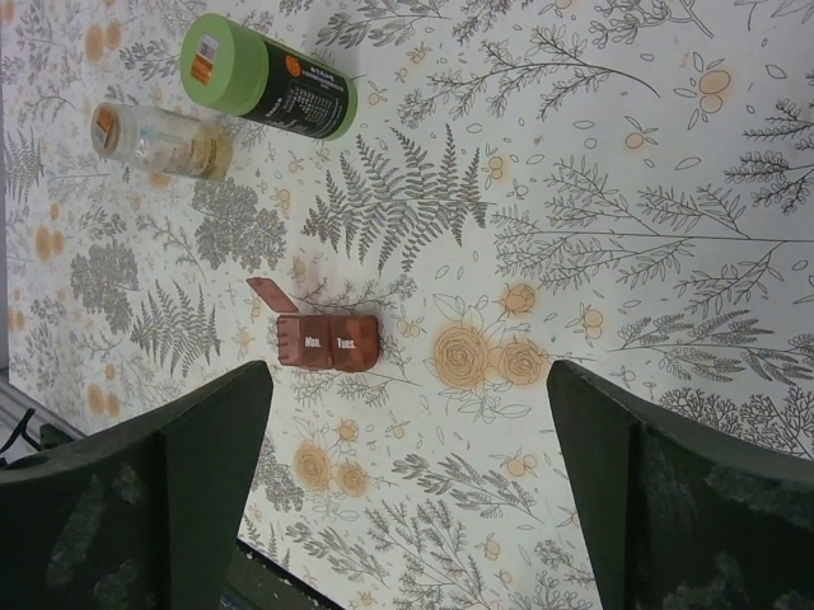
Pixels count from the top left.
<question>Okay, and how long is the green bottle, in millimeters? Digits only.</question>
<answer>114</answer>
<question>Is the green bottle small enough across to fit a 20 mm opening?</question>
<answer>nope</answer>
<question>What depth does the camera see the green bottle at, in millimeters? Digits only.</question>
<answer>272</answer>
